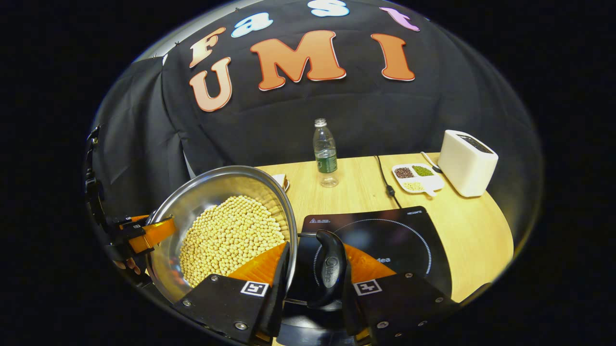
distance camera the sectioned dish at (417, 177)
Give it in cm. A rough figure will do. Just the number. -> 38
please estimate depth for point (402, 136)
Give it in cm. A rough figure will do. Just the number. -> 57
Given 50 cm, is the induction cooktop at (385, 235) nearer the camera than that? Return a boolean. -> True
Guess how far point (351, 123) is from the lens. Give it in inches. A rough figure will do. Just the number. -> 23
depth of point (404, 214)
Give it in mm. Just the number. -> 249
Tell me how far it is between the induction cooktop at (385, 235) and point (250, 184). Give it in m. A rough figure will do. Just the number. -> 0.24
